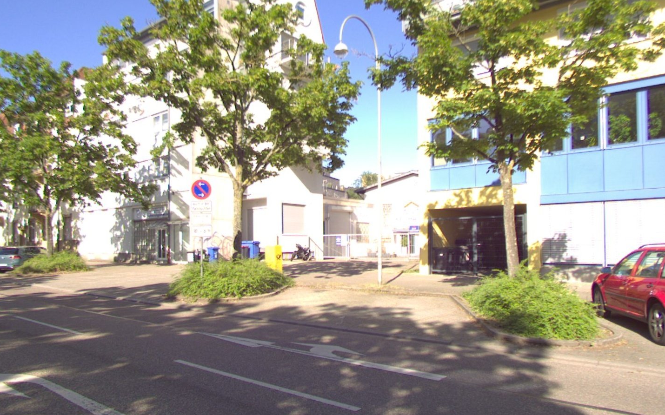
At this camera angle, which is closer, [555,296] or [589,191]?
[555,296]

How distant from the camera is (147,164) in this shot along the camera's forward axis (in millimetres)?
30814

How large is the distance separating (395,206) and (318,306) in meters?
32.7

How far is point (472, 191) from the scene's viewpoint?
17.3 m

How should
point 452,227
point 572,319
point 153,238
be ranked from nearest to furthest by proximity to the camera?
point 572,319
point 452,227
point 153,238

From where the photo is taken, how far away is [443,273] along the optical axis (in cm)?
1793

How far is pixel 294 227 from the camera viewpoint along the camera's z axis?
3198cm

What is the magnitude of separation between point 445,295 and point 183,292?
24.0 ft

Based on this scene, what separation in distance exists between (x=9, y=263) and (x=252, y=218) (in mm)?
14657

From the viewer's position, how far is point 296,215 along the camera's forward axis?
1272 inches

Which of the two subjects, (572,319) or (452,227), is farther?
(452,227)

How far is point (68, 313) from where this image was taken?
1036 centimetres

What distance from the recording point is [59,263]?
2375 centimetres

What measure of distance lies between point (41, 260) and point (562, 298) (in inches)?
995

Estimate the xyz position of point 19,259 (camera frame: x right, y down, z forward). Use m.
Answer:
(-17.01, 2.74, 24.20)

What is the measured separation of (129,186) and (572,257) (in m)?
22.4

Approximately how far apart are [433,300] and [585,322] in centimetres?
516

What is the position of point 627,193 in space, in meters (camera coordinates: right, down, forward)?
(8.82, -0.41, 14.51)

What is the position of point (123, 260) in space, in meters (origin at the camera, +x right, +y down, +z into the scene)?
(-14.95, 3.66, 32.28)

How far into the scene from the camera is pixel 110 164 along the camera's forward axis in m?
27.9

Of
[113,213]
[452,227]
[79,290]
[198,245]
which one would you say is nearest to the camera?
[79,290]

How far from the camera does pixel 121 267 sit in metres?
28.6

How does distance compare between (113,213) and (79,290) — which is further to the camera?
(113,213)
